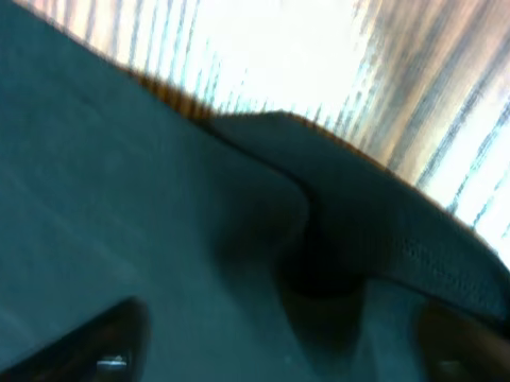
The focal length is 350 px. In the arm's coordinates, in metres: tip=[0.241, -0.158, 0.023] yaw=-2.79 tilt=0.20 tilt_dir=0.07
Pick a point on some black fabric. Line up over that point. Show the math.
Black fabric: at (286, 255)
Where the gripper would land: (294, 264)
Gap right in the image ≈ -0.003 m
Gap up in the image ≈ 0.003 m
Image right, in the arm's axes = (cos(yaw), sin(yaw)) = (cos(-2.79), sin(-2.79)) = (-0.939, -0.344)
Image up, in the arm's axes = (-sin(yaw), cos(yaw)) = (0.344, -0.939)
Move = gap right * image right + gap up * image up = -0.003 * (-0.939, -0.344) + 0.003 * (0.344, -0.939) = (0.004, -0.002) m
New position = tip + move = (0.241, -0.158) + (0.004, -0.002) = (0.245, -0.160) m
Length of the move = sqrt(0.004^2 + (-0.002)^2) = 0.004 m
Already lined up (within 0.02 m)? 0.004 < 0.02, so yes
